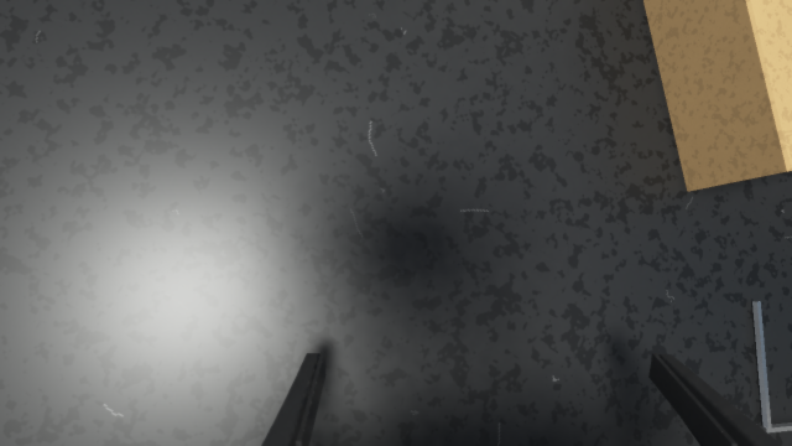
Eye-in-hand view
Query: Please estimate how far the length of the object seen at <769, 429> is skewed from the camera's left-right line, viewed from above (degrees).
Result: 89°
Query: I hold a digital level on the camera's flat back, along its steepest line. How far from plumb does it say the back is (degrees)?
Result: 77°
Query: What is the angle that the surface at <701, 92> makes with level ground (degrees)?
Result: 90°
